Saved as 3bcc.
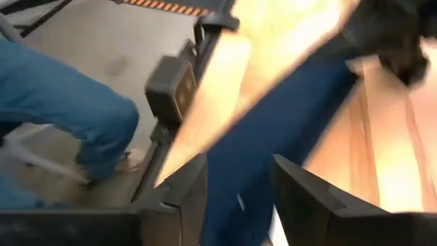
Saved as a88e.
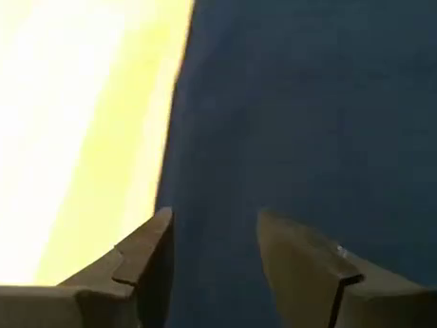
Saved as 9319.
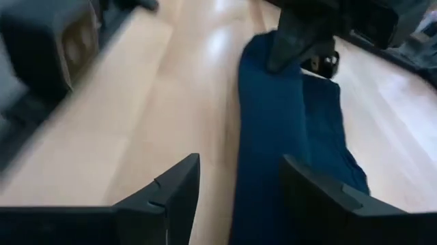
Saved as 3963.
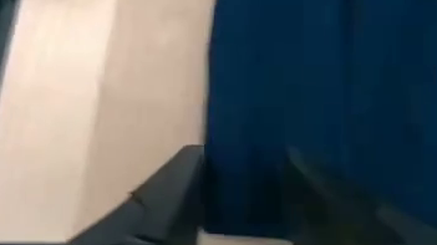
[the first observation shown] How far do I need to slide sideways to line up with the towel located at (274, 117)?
right: 0.043 m
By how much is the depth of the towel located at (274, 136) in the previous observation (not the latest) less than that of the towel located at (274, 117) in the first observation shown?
0.054 m
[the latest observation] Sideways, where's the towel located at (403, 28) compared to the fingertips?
right: 0.048 m
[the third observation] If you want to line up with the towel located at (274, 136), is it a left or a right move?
right
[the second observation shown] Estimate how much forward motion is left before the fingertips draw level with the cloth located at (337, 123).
0.094 m
